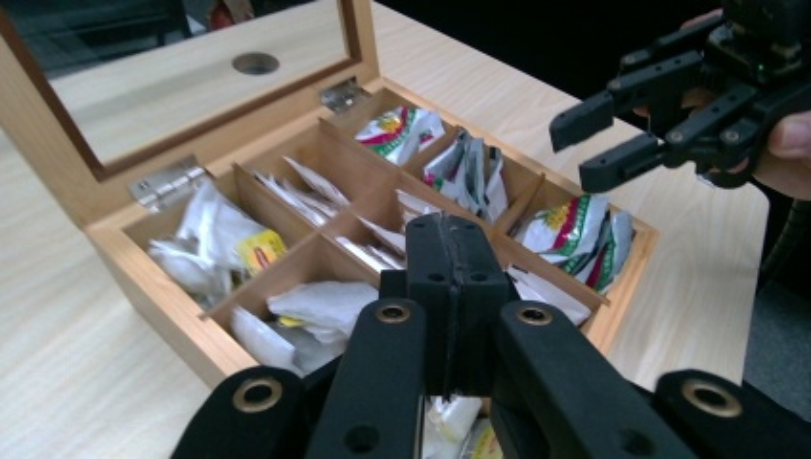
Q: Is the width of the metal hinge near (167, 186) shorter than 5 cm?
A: Yep
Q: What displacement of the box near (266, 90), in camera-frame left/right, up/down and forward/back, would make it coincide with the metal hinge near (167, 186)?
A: Left: 4.0 cm, down: 6.6 cm, back: 4.2 cm
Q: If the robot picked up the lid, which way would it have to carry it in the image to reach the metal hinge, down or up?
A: Down
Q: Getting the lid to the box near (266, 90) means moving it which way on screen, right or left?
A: Right
